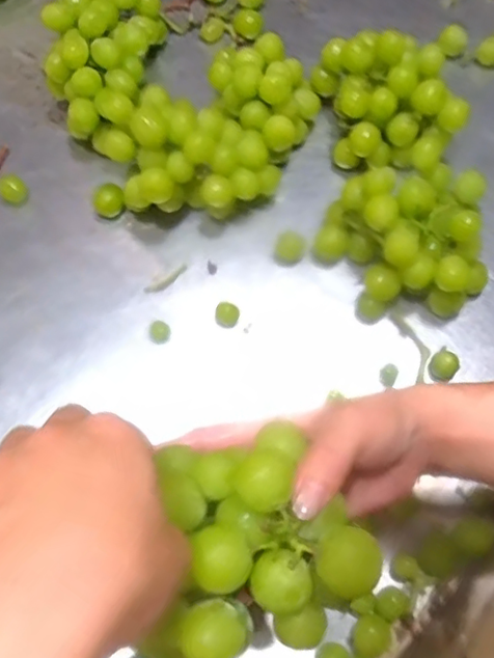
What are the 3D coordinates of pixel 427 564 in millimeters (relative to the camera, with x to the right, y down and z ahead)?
(129, 168, 450)

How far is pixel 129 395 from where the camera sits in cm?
49.9

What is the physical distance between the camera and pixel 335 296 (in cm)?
54.2

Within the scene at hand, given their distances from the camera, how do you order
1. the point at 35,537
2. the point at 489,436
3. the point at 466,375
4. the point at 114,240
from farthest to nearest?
1. the point at 114,240
2. the point at 466,375
3. the point at 489,436
4. the point at 35,537

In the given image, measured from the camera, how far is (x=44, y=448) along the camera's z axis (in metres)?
0.212

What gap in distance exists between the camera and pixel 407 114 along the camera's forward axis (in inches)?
20.99

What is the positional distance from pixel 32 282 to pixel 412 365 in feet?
1.089

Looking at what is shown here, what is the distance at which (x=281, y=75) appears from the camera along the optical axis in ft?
1.695

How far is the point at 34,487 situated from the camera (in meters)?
0.194

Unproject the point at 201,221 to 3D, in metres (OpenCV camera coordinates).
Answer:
(-0.042, -0.101, 0.591)

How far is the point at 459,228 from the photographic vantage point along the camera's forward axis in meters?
0.471

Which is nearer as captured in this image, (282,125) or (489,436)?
(489,436)

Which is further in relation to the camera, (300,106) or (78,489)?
(300,106)

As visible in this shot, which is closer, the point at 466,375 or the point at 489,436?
the point at 489,436

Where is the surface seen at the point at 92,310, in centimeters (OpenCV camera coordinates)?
(-13.1, -1.5, 53.2)

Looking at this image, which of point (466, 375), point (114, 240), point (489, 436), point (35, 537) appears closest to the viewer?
point (35, 537)

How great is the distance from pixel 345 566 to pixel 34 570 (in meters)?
0.137

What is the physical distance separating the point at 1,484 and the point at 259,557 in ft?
0.367

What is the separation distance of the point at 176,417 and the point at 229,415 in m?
0.041

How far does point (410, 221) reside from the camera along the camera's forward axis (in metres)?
0.483

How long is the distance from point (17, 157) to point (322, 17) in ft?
1.095

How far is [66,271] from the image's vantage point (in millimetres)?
553

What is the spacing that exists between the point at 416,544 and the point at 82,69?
0.474 m
